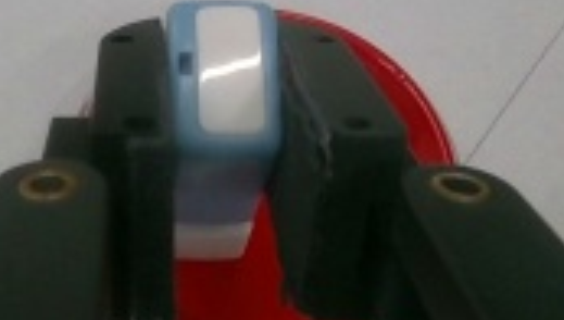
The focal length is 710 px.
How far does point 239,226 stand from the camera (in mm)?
117

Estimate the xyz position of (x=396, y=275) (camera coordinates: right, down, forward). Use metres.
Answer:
(0.013, 0.013, 0.085)

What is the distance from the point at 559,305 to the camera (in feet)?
0.22

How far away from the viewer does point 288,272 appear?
0.10 m

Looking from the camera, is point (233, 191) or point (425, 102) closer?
point (233, 191)

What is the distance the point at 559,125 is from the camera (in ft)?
0.56

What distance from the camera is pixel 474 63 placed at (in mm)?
174

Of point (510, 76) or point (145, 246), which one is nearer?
point (145, 246)

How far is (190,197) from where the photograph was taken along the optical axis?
0.352ft

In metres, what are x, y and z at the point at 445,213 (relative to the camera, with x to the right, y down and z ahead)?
(0.017, 0.006, 0.079)

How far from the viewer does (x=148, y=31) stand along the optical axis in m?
0.11

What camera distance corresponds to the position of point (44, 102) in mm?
153

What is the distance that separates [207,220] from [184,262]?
0.068 ft

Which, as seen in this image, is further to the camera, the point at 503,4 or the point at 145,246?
the point at 503,4

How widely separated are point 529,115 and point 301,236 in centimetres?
9.7

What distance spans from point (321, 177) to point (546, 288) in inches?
1.10

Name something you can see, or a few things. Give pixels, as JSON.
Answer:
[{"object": "red dish", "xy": [275, 308]}]
